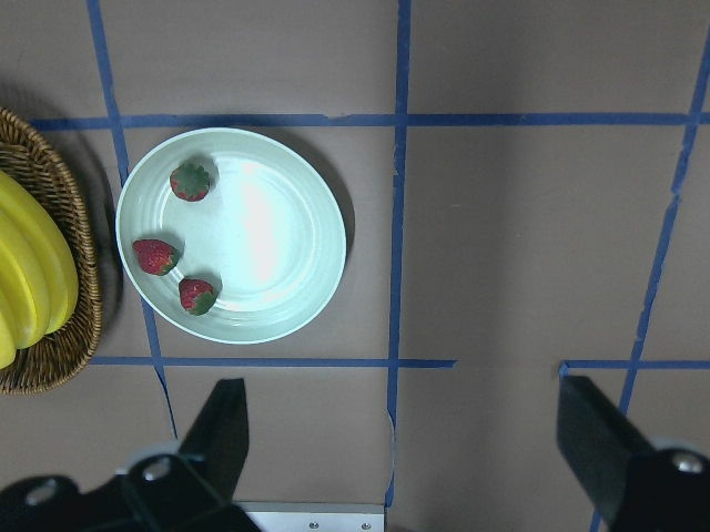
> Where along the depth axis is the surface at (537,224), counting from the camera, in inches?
about 18.0 inches
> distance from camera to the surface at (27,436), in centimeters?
about 56.5 centimeters
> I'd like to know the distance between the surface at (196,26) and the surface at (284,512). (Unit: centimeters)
about 50.8 centimeters
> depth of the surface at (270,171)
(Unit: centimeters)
about 43.8 centimeters
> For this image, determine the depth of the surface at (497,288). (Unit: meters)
about 0.482 meters
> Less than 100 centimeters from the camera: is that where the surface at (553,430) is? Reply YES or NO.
YES
